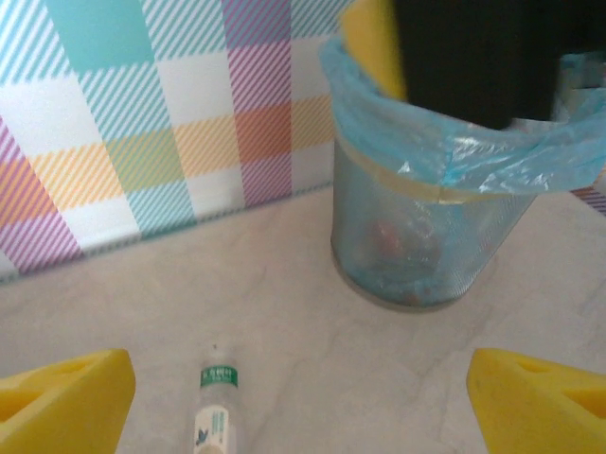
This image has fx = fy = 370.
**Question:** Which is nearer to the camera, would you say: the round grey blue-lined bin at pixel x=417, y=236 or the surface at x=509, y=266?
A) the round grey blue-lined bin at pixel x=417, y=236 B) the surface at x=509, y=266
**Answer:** A

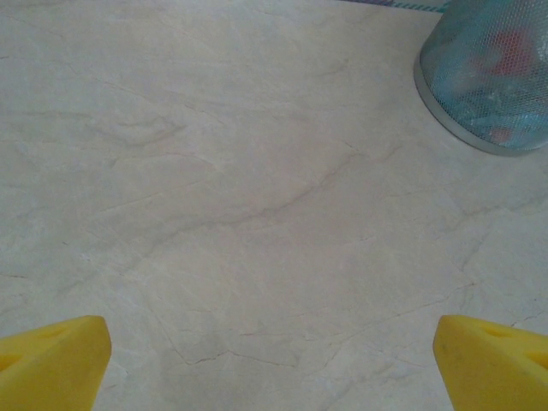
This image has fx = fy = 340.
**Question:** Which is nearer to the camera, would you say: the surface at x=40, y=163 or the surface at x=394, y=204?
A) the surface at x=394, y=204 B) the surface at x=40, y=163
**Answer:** B

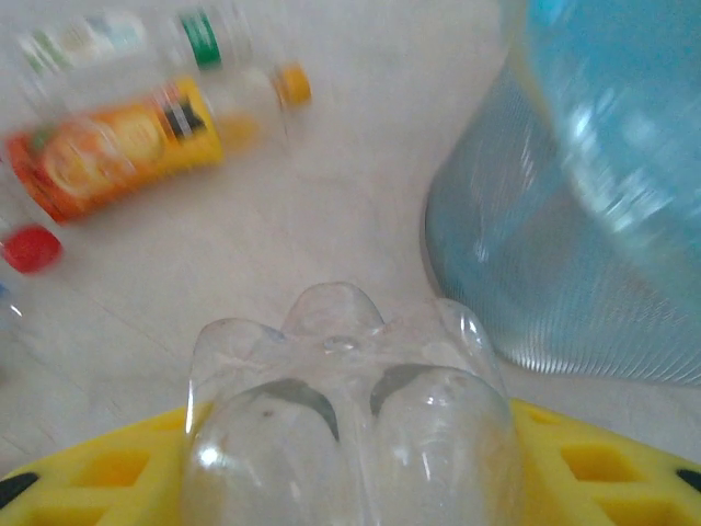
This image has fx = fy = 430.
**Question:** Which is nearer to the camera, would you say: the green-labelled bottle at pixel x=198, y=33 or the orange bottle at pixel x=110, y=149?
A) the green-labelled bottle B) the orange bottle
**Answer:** B

